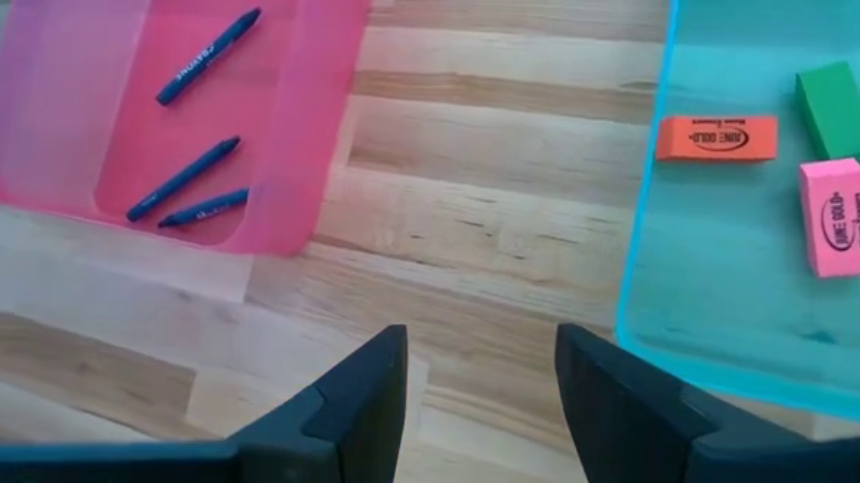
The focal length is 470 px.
- Along the approach direction, how far is the blue crayon at (221,150) past the fingertips, in cm? Leave out the unit.
= 19.9
- Along the approach direction, how far is the teal bin at (774,335) past the fingertips, in cm? Leave out the unit.
= 8.9
- Along the approach direction, how far is the pink eraser past the fingertips, in cm? Leave out the unit.
= 10.5
